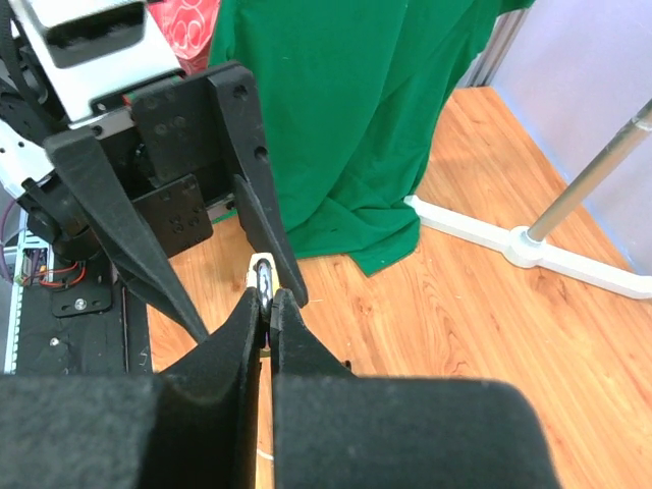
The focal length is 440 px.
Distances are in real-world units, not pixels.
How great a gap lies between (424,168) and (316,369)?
0.646 m

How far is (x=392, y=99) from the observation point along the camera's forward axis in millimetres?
578

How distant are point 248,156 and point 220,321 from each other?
1.190 feet

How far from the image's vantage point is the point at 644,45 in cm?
64.0

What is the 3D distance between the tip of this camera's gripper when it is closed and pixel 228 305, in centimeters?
42.2

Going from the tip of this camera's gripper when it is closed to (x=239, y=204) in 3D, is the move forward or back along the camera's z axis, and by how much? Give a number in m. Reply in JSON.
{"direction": "forward", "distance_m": 0.090}

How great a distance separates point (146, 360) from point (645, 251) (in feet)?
2.350

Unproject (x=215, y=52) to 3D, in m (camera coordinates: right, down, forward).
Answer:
(-0.094, -0.163, 0.363)

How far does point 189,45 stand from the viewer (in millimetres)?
393

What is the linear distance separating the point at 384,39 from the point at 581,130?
1.528ft

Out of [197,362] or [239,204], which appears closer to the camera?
[197,362]

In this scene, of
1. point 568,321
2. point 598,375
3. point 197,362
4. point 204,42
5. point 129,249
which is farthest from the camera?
point 568,321

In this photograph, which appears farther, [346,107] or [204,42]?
[346,107]

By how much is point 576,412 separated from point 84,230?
62.7cm

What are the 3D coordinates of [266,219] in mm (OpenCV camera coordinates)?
(-31, -13, 221)

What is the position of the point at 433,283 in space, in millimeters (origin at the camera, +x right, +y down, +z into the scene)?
(148, 54, 624)

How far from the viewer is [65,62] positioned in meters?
0.179

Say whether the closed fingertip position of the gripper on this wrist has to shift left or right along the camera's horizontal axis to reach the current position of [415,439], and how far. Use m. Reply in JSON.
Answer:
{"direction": "right", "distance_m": 0.025}

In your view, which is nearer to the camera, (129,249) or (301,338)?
(301,338)

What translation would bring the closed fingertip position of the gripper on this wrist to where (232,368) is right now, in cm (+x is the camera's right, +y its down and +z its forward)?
(0.2, 0.4, -6.9)

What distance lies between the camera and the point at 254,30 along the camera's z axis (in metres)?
0.370

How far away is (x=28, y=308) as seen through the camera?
1.637 ft

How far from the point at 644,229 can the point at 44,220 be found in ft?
2.620

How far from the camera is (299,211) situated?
0.594 metres

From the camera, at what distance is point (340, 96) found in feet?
1.598

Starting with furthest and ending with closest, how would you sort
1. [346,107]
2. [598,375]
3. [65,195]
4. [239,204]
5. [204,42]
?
[598,375], [346,107], [65,195], [204,42], [239,204]

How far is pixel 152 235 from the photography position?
202mm
